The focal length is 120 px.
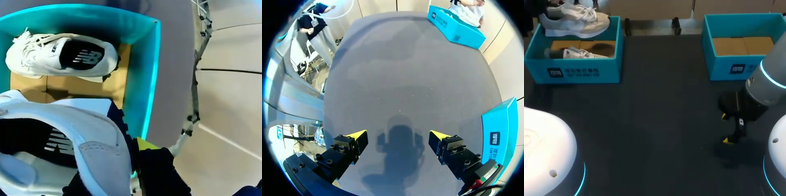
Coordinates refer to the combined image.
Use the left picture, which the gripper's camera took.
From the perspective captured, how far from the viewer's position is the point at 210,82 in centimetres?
101.1

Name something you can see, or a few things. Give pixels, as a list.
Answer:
- white cloth shoe (85,139)

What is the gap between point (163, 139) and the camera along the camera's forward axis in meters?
0.38

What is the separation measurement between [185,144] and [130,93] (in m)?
1.59

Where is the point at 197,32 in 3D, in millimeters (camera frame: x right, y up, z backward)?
(941, 910, -1235)

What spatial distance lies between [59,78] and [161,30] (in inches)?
12.73

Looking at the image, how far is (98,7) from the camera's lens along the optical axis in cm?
12.5

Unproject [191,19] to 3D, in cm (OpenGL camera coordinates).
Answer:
(24.1, 30.2, -32.8)

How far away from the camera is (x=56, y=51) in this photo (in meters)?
0.14

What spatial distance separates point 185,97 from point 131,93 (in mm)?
226

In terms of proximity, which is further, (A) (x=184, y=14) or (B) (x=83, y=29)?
(A) (x=184, y=14)

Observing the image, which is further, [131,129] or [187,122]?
[187,122]

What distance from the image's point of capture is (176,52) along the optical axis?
0.33m

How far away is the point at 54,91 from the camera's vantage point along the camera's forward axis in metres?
0.25

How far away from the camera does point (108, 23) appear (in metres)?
0.17

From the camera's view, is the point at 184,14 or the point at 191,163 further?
the point at 191,163

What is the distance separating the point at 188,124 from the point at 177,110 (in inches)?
49.17

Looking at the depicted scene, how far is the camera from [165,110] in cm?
35.6
